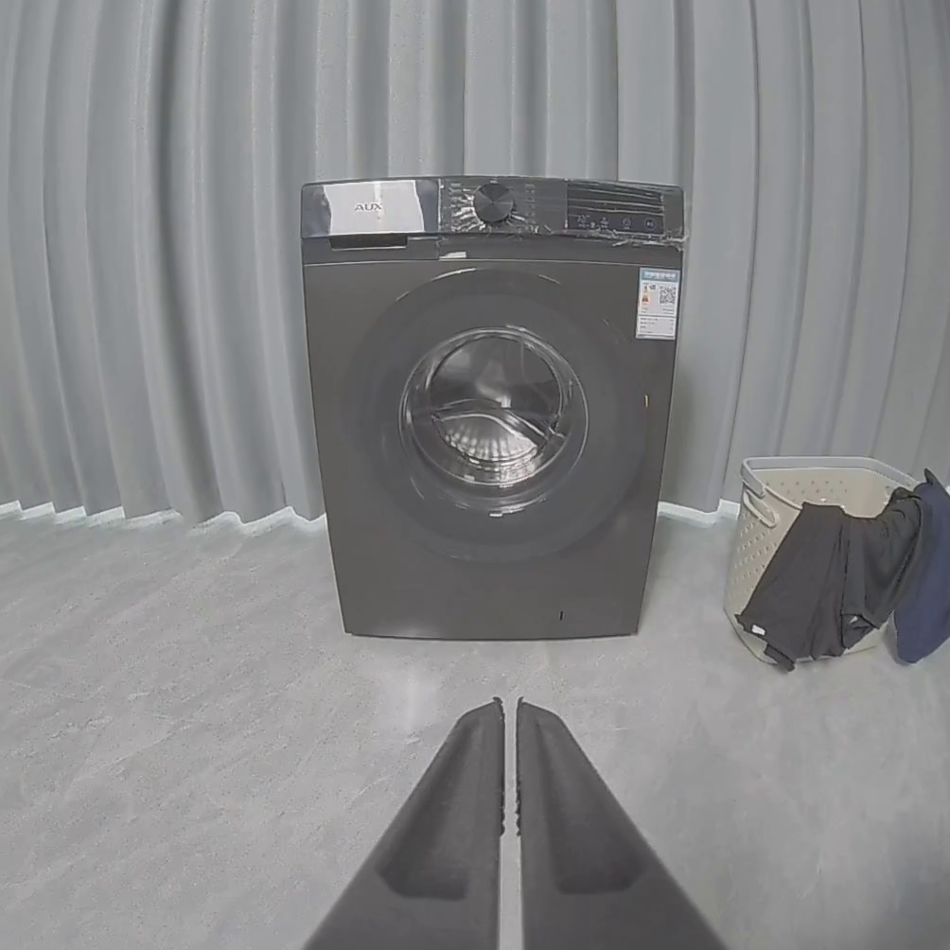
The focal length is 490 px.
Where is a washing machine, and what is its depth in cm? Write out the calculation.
Location: (490, 404)
Endpoints: (314, 408), (669, 408)
Size in the image = 669 - 314 = 355 px
Real size ≈ 58.9 cm
Depth = focal length × real size / size in the image = 490 × 58.9 / 355 = 81.3 cm
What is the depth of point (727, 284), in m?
1.258
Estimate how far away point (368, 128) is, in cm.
109.4
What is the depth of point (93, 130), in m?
0.980
